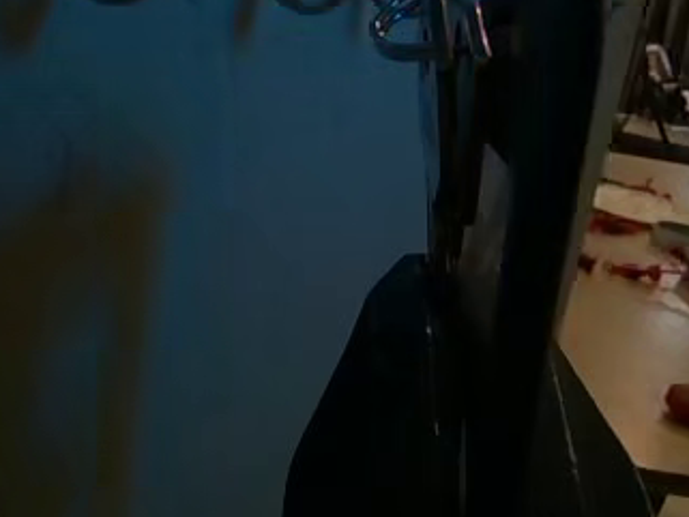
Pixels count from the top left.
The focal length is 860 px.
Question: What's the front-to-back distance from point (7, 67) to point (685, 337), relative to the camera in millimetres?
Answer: 688 mm

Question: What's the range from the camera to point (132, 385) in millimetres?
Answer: 156 mm

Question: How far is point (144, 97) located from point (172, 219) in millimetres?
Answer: 25 mm

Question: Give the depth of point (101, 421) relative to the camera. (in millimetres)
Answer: 152 mm

